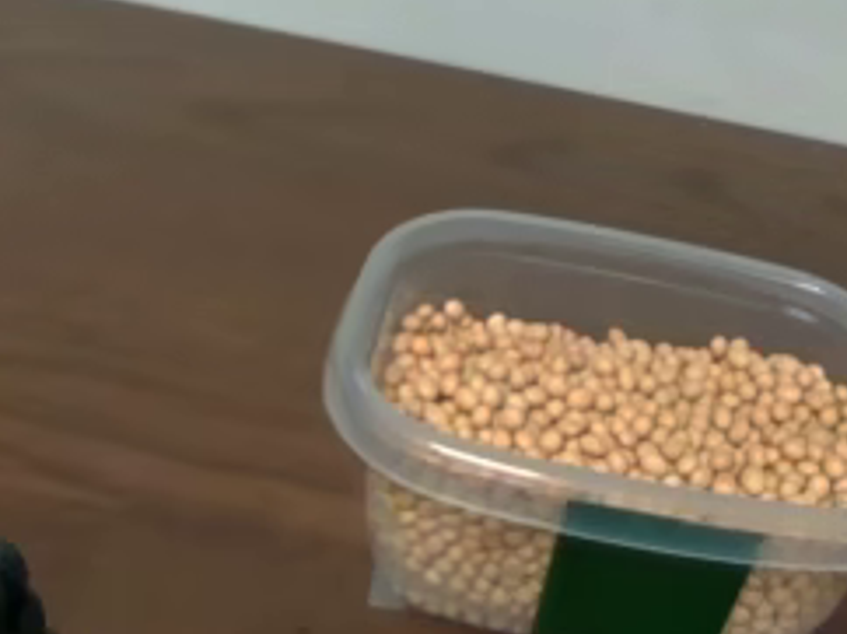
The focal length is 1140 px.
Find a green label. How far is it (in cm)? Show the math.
Location: (638, 600)
Opposite edges: (550, 565), (728, 616)
Apparent size = sqrt((728 - 550)^2 + (616 - 565)^2) = 185 px
Real size ≈ 4.5 cm
Depth = focal length * real size / apparent size = 1140 * 4.5 / 185 = 27.7 cm
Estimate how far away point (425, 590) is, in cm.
29.3
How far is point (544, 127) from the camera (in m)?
0.578
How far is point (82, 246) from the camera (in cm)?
41.3
